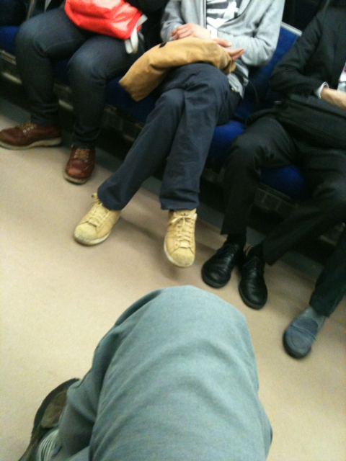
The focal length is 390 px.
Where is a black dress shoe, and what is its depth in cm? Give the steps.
Location: (253, 282)
Edges: (252, 254), (254, 308)
Span in pixels = sqrt((254 - 252)^2 + (308 - 254)^2) = 54 px
Real span: about 18.4 cm
Distance = focal length * real span / span in pixels = 390 * 18.4 / 54 = 132.9 cm
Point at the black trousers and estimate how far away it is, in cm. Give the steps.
Location: (175, 137)
Edges: (122, 208), (218, 70)
Span in pixels = sqrt((218 - 122)^2 + (208 - 70)^2) = 168 px
Real span: about 53.6 cm
Distance = focal length * real span / span in pixels = 390 * 53.6 / 168 = 124.4 cm
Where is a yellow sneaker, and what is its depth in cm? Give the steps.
Location: (181, 238)
Edges: (179, 266), (182, 209)
Span in pixels = sqrt((182 - 179)^2 + (266 - 209)^2) = 57 px
Real span: about 18.2 cm
Distance = focal length * real span / span in pixels = 390 * 18.2 / 57 = 124.5 cm
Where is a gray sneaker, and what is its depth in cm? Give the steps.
Location: (300, 336)
Edges: (290, 355), (310, 318)
Span in pixels = sqrt((310 - 290)^2 + (355 - 318)^2) = 42 px
Real span: about 13.4 cm
Distance = focal length * real span / span in pixels = 390 * 13.4 / 42 = 124.4 cm
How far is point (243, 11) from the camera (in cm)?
151.6
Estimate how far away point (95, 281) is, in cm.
116.0
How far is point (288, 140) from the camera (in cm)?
138.6
